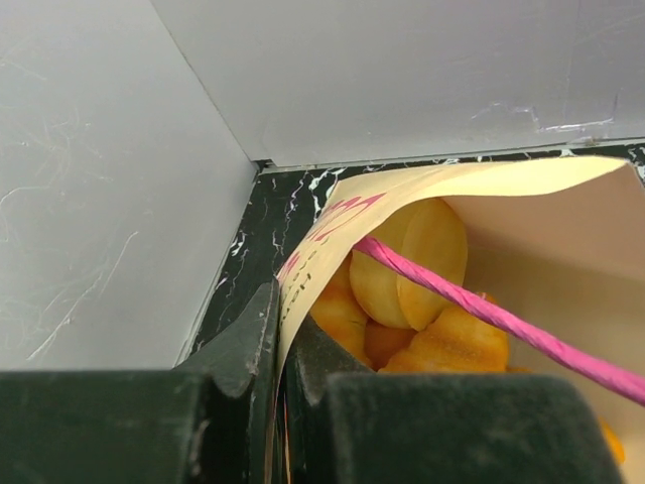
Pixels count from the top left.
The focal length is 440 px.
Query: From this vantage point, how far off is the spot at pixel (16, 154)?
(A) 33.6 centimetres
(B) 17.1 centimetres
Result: (A)
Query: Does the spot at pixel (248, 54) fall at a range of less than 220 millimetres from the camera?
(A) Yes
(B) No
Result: (B)
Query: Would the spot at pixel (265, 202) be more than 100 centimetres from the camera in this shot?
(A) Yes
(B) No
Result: (B)
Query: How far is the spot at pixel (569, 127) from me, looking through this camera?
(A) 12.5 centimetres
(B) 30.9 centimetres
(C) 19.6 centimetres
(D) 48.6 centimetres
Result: (D)
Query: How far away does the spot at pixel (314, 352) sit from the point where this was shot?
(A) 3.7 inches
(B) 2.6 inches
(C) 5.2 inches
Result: (A)
